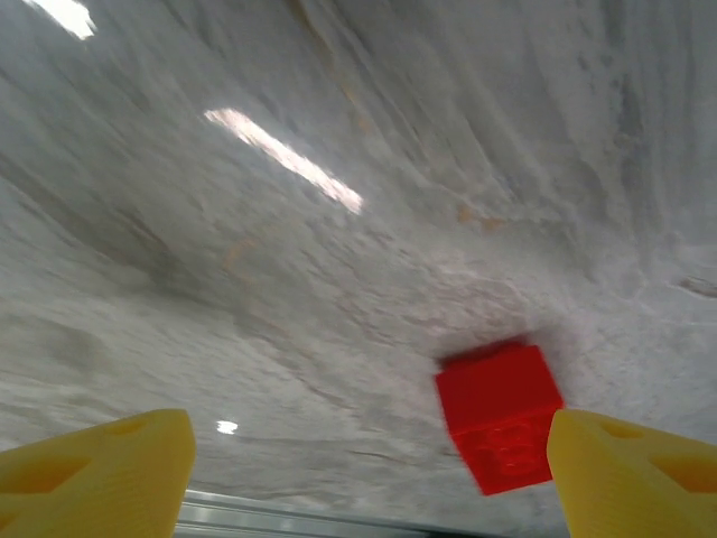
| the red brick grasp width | 31 mm |
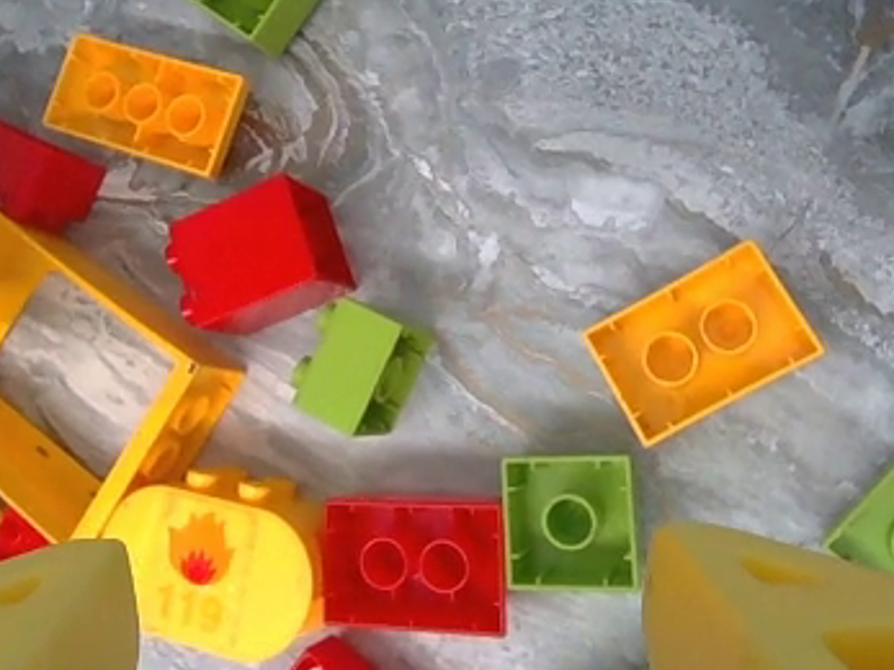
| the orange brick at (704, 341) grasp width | 32 mm |
